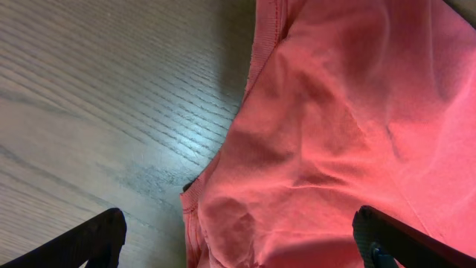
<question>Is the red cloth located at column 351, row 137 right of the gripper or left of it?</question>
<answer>Going by the photo, right.</answer>
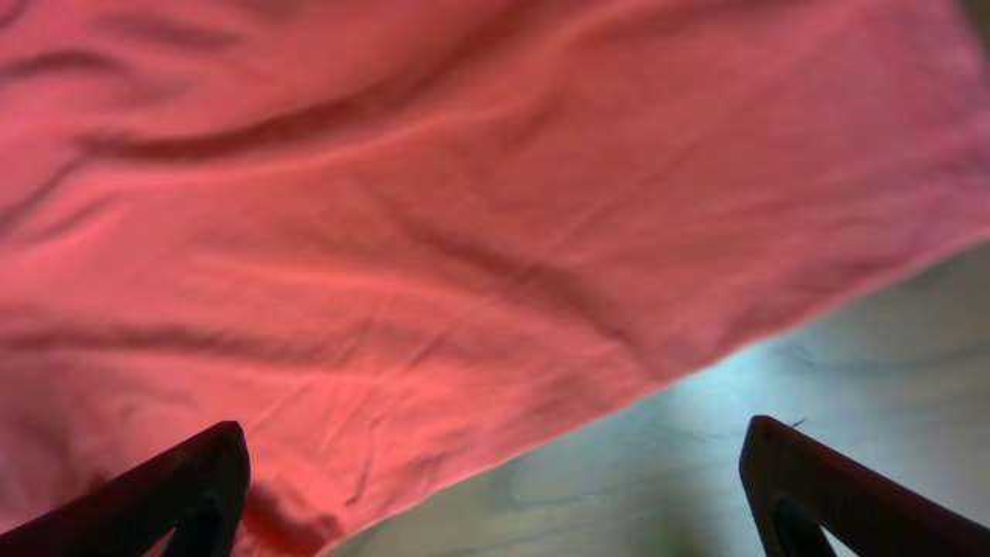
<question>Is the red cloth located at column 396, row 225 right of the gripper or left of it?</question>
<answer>Going by the photo, left.</answer>
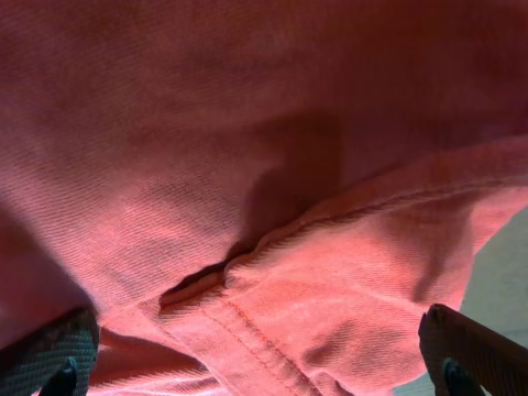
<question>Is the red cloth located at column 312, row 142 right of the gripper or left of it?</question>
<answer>Going by the photo, right.</answer>
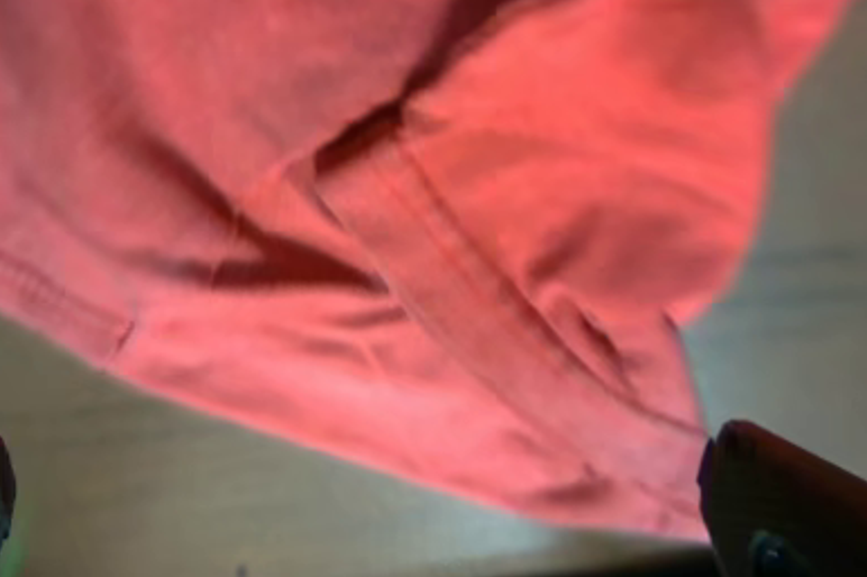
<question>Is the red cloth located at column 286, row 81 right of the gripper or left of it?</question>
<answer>Going by the photo, left.</answer>
